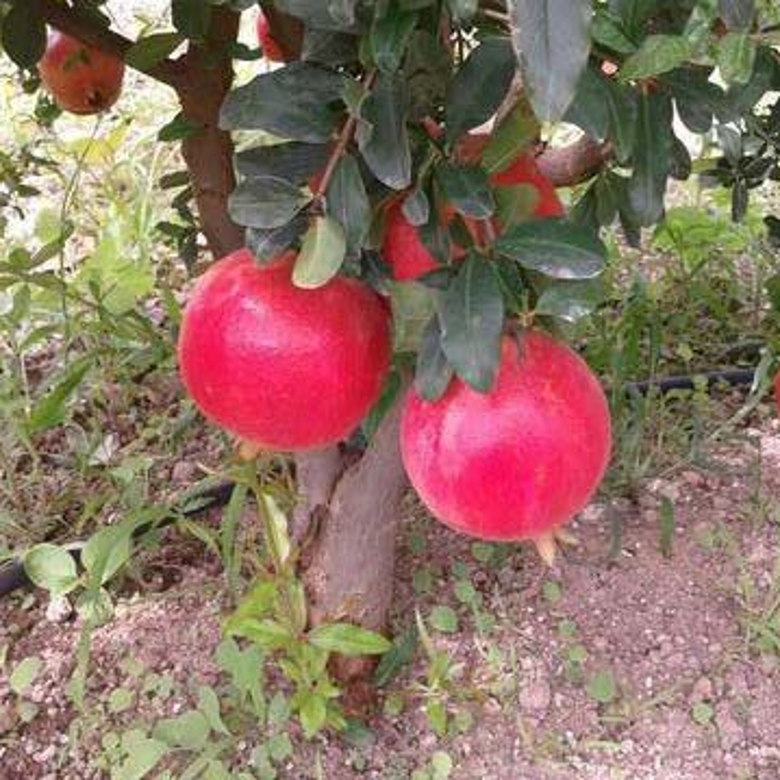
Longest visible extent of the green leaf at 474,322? 6 cm
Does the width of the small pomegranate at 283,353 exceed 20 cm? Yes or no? no
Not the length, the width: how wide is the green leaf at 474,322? 3 cm
